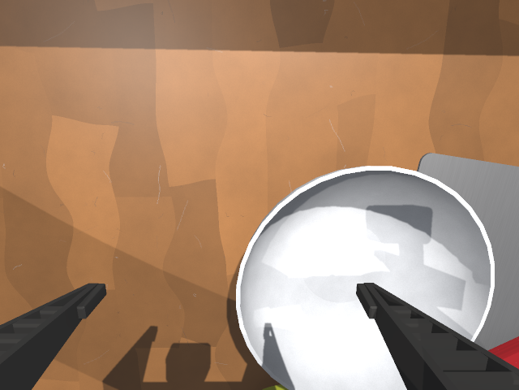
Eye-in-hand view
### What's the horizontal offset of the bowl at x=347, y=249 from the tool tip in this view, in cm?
8.8 cm to the right, approximately.

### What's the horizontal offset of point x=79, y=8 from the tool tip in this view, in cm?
12.7 cm to the left, approximately.

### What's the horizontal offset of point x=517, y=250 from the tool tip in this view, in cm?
25.0 cm to the right, approximately.

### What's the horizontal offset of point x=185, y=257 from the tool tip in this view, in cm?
5.7 cm to the left, approximately.

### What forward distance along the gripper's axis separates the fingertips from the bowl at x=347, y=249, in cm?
16.3 cm forward.

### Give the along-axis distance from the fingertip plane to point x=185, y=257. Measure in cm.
Point x=185, y=257 is 16.2 cm ahead.

